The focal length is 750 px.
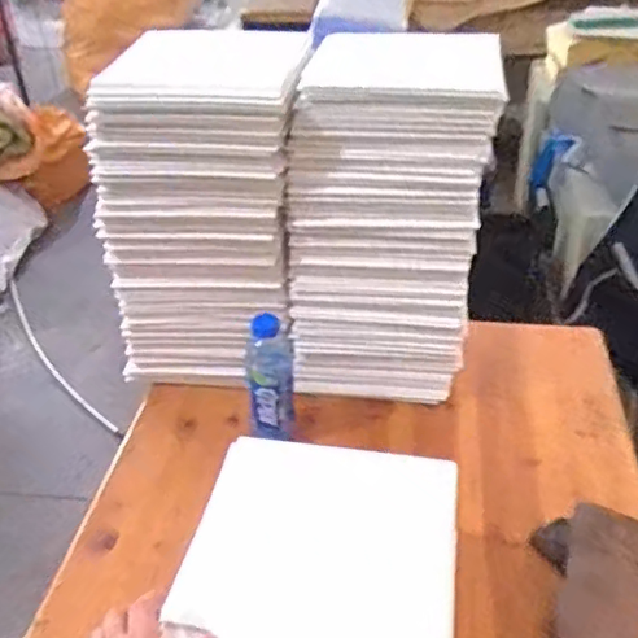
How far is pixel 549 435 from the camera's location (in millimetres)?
1127

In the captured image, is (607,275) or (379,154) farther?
(607,275)

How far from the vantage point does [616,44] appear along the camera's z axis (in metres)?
2.45

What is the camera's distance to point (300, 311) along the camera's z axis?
45.72 inches

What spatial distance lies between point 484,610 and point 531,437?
324 mm

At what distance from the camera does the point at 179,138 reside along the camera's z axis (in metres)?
1.04

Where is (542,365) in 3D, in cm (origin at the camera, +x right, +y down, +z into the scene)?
(38.1, 7.9, 127.6)

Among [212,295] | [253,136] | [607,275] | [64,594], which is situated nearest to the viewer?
[64,594]

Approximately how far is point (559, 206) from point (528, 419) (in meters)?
1.08

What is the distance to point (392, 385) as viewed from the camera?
1.19 meters

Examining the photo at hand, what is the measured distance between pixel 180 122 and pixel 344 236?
0.904 ft

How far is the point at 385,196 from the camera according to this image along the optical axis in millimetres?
1075

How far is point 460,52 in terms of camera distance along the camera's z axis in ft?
3.68

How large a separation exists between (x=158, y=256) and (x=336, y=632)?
62.5 centimetres

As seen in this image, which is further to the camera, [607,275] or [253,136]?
[607,275]

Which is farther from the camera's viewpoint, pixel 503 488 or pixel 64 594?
pixel 503 488

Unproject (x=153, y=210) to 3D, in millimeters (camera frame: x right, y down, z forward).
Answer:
(-239, -156, 1095)

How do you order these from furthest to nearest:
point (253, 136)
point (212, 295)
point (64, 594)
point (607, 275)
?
1. point (607, 275)
2. point (212, 295)
3. point (253, 136)
4. point (64, 594)

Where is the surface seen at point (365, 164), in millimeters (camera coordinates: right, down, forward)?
(64, -214, 1058)

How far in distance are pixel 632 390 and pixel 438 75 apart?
0.95 m

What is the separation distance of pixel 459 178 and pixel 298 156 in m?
0.22

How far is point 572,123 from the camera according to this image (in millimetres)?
2113

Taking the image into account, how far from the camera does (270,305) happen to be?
1.16 meters
